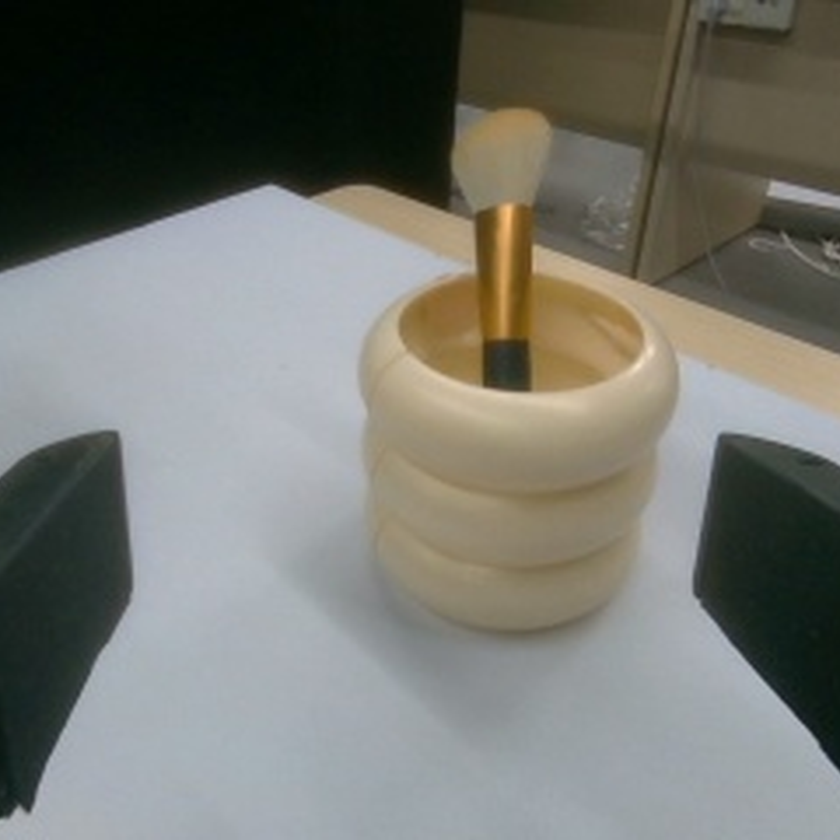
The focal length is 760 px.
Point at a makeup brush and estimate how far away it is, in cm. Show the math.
Position in the image: (498, 152)
Endpoints: (483, 370), (505, 108)
Apparent span = √((505 − 483)² + (370 − 108)²) = 263 px
True span ≈ 8.8 cm
Depth = focal length × true span / apparent span = 760 × 8.8 / 263 = 25.4 cm
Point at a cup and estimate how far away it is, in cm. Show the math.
Position in the image: (509, 470)
Endpoints: (365, 453), (652, 453)
Apparent span = 652 − 365 = 287 px
True span ≈ 9.1 cm
Depth = focal length × true span / apparent span = 760 × 9.1 / 287 = 24.1 cm
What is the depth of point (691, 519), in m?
0.31
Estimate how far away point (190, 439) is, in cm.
36.6
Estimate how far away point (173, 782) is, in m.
0.23
